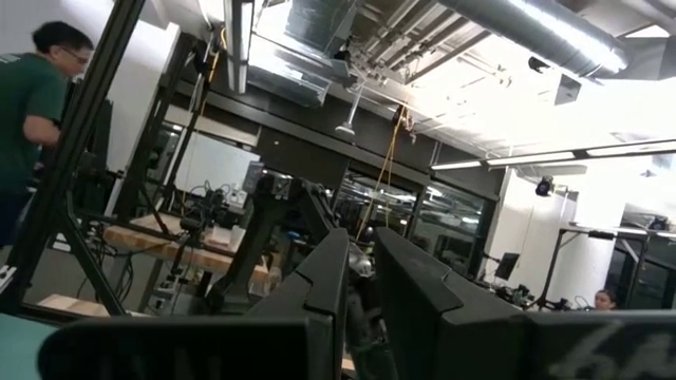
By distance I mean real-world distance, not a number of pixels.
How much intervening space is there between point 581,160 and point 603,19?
124.7 cm

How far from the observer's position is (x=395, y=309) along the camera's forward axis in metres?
0.08

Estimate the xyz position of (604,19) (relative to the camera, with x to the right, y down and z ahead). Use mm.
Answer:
(1776, -1107, 2243)

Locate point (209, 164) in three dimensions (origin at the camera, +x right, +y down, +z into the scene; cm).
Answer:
(-156.7, -27.6, 421.1)

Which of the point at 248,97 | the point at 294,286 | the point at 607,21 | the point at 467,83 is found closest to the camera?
the point at 294,286

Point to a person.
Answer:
(32, 117)

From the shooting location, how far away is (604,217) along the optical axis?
4.23 metres

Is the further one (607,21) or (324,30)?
(324,30)

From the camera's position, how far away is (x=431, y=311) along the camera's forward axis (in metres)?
0.06

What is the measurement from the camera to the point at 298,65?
147.91 inches

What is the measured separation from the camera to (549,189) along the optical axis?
4704 mm

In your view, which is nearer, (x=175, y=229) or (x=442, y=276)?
(x=442, y=276)

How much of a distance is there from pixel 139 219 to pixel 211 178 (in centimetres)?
239.8

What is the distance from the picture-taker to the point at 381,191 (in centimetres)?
491.7

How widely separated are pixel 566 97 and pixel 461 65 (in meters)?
0.99

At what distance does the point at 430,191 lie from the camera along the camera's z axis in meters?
4.96

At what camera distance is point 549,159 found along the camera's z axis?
3294 mm

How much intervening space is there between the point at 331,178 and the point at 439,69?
2.07 meters
